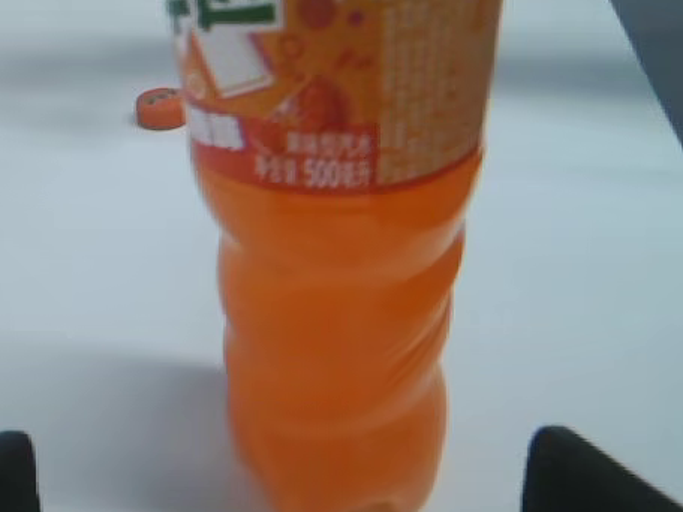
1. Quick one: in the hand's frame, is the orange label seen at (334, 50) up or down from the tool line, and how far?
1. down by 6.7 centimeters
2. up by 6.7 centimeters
2. up by 6.7 centimeters
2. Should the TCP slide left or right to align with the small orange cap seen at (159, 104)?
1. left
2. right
1. left
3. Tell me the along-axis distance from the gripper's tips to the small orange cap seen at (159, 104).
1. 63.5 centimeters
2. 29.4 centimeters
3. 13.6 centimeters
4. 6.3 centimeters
2. 29.4 centimeters
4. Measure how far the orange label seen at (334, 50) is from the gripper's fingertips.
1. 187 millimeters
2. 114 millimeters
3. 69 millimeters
3. 69 millimeters
